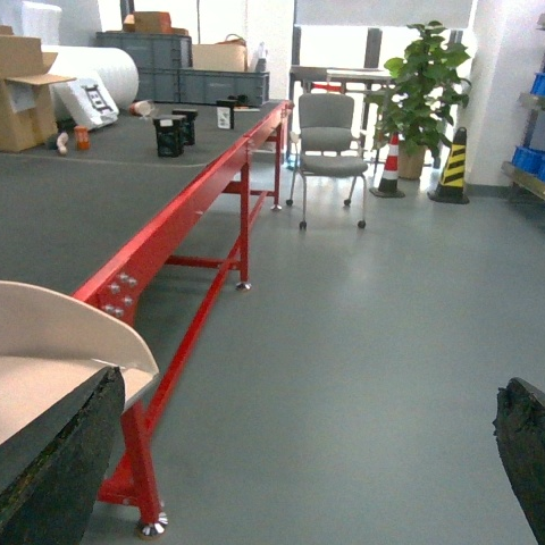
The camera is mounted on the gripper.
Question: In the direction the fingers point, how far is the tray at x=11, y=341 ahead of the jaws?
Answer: 18.7 centimeters or so.

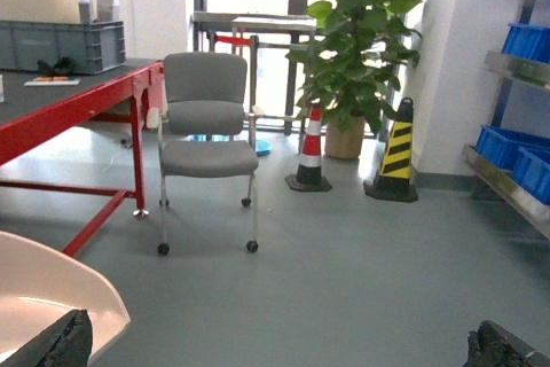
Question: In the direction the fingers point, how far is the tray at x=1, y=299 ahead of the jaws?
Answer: 18.1 centimeters or so.

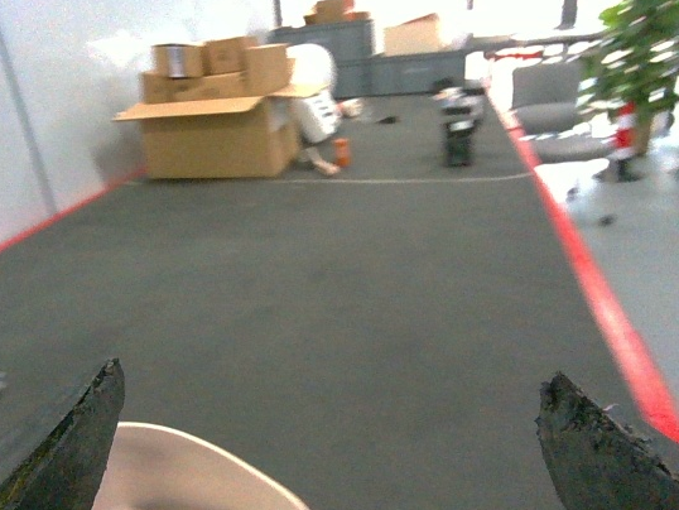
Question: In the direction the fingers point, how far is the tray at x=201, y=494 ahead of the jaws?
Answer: 11.0 centimeters or so.

